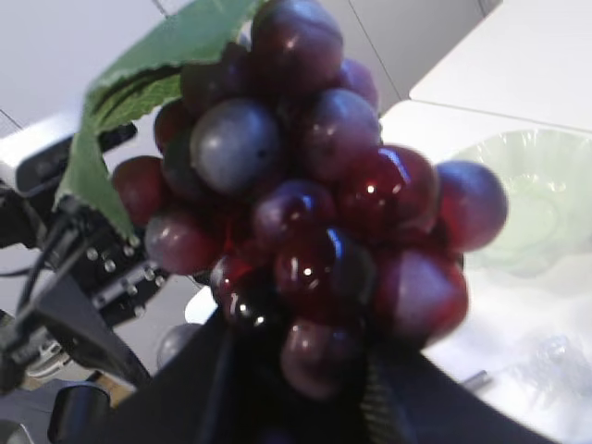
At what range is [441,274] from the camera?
9.2 centimetres

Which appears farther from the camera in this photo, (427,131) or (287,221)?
(427,131)

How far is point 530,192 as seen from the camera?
59.4cm

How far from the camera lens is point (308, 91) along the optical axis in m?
0.098

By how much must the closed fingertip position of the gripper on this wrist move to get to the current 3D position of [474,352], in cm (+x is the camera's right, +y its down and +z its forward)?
(19.2, 13.5, 37.2)

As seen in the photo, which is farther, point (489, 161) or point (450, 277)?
point (489, 161)

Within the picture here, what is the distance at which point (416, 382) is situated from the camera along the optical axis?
0.075 metres

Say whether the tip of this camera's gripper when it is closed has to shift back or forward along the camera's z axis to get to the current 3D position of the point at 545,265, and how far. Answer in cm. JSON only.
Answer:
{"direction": "forward", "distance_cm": 39.4}

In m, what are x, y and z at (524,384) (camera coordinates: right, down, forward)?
(0.220, 0.175, 0.444)

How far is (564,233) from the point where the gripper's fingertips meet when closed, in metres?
0.509

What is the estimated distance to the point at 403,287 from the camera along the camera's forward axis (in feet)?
0.294

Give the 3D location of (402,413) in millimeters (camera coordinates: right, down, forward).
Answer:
(15, 30, 66)

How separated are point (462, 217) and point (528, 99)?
0.728 metres

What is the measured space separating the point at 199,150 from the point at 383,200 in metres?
0.039

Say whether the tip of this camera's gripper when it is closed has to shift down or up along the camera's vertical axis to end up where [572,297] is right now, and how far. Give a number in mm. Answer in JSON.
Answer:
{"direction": "down", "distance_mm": 71}

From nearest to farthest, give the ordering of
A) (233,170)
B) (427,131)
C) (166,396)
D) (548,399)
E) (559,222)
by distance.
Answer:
1. (166,396)
2. (233,170)
3. (548,399)
4. (559,222)
5. (427,131)

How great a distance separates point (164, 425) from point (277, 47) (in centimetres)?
7.1

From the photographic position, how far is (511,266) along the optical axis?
0.535m

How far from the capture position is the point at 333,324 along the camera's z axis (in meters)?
0.086

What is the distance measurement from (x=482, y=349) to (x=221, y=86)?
483 mm

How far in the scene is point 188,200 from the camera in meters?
0.106

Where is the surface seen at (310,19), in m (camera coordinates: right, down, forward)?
(0.003, -0.039, 0.096)

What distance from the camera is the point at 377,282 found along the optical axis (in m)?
0.092

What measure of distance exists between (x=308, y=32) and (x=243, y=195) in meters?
0.036

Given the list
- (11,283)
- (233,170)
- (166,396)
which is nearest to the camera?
(166,396)

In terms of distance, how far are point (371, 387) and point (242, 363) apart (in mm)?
28

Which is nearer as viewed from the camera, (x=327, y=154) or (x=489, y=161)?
(x=327, y=154)
